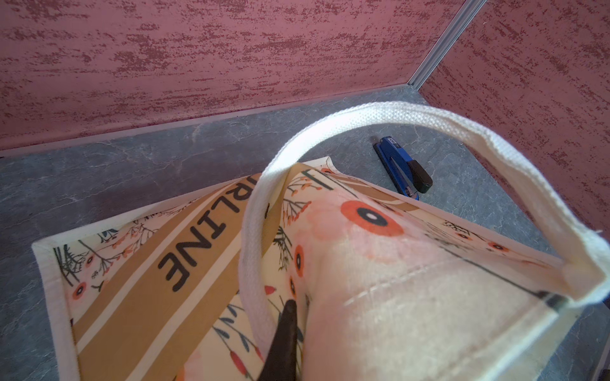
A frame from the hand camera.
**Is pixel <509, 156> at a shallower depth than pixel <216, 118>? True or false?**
True

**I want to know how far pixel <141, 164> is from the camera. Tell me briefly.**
Along the camera's viewing axis, pixel <141, 164> is 0.350 m out.

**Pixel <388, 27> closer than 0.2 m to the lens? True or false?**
False

